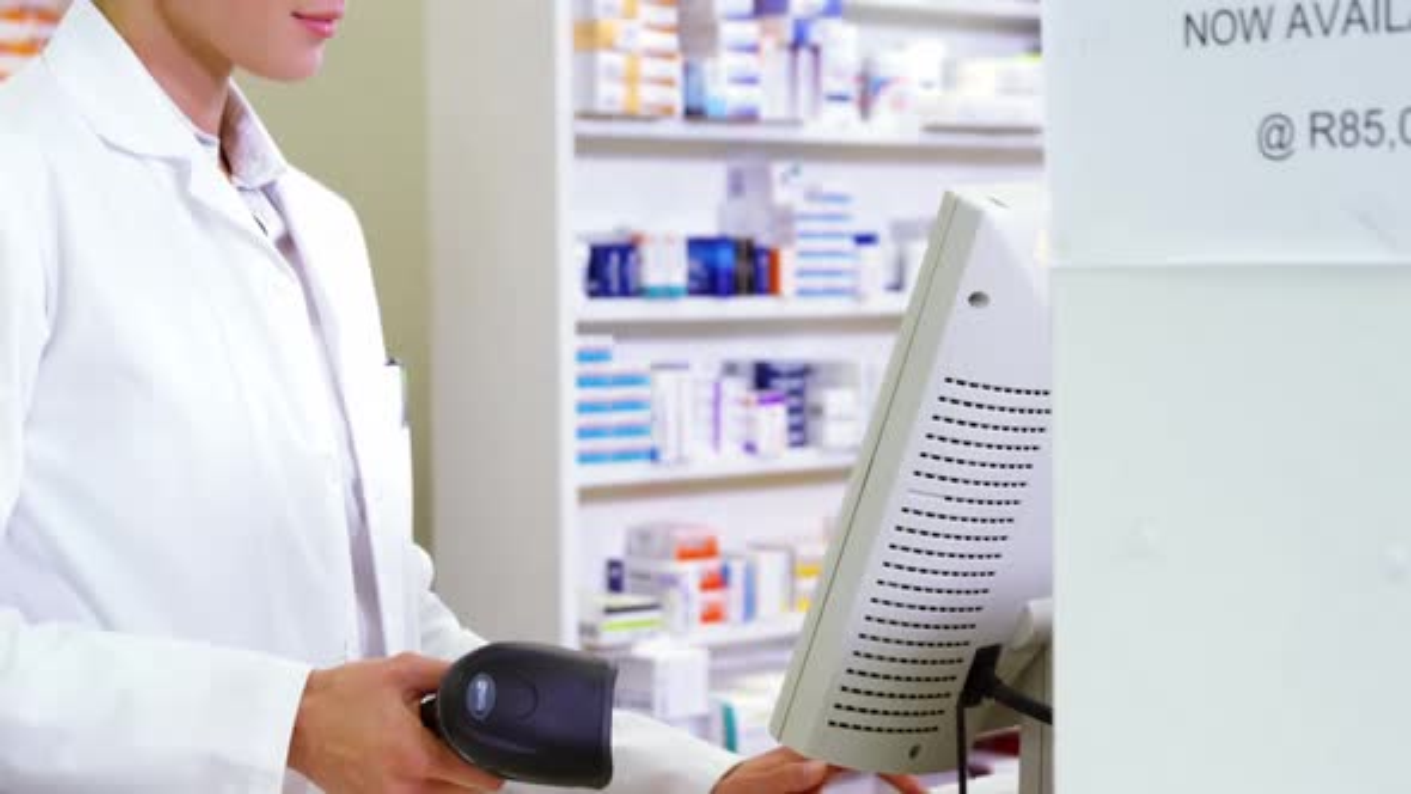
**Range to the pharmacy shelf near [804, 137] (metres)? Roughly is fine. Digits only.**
3.9

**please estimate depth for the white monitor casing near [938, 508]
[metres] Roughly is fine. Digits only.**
1.6

